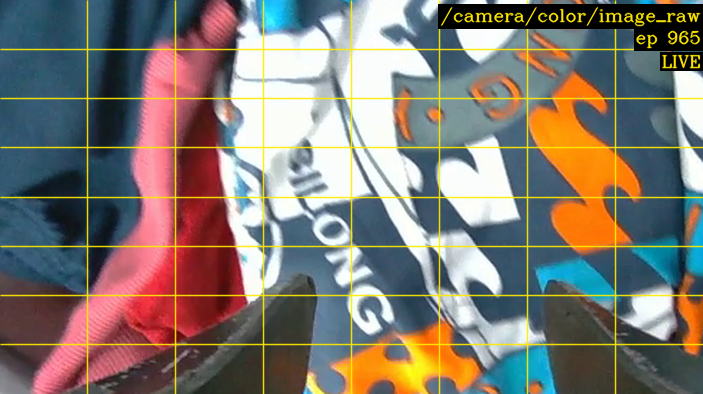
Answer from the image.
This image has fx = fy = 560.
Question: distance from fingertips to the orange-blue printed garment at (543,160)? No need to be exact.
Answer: 10 cm

